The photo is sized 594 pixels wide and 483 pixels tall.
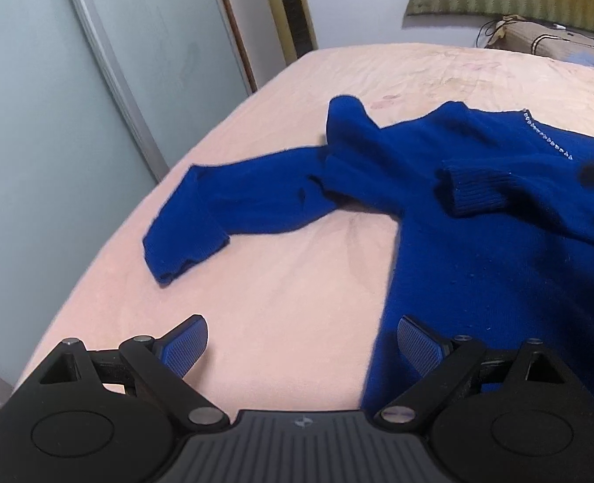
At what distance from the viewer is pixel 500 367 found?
0.270ft

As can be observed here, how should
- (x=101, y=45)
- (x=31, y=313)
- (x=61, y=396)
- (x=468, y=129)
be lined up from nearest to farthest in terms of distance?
(x=61, y=396) → (x=468, y=129) → (x=31, y=313) → (x=101, y=45)

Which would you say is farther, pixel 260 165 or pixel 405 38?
pixel 405 38

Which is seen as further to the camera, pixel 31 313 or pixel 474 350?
pixel 31 313

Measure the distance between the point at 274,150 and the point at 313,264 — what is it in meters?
0.169

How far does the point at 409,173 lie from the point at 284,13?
1.037m

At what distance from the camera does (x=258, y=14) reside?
1.177 metres

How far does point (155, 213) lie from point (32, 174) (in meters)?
0.451

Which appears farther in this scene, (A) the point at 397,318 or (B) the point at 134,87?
(B) the point at 134,87

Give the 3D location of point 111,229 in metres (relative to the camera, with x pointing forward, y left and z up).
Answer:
(0.720, 0.459, 0.029)

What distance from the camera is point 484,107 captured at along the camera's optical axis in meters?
0.322

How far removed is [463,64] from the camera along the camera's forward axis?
0.439 meters

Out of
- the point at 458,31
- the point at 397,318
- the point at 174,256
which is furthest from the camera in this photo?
the point at 458,31

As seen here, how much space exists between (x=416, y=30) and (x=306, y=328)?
1.381 metres

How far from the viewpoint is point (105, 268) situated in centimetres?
27.0

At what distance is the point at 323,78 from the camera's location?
483 millimetres

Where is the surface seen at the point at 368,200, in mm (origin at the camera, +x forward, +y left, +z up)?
(237, -53, 31)

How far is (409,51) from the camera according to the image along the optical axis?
52.9 centimetres

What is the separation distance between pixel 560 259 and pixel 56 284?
794 mm

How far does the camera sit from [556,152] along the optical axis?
23.7 cm

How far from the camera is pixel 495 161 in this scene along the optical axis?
232 millimetres

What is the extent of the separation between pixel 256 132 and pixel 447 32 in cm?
120.2

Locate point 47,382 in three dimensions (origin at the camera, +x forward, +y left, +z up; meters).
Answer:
(0.065, 0.070, -0.039)
